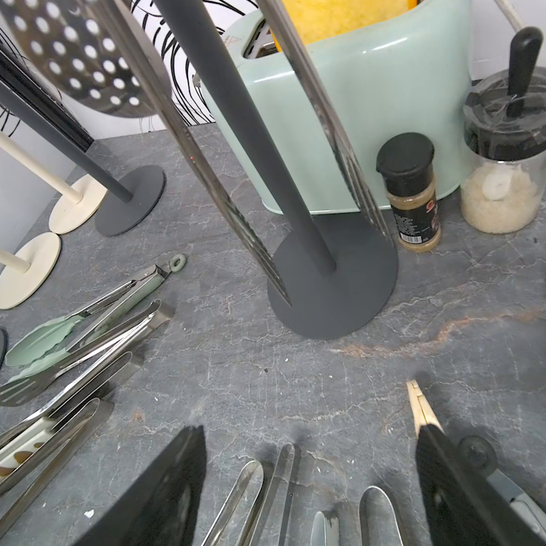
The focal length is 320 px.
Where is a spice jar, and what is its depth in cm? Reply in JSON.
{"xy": [405, 155], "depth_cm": 23.0}
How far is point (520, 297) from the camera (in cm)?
25.7
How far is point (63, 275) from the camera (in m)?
0.509
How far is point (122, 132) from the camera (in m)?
0.711
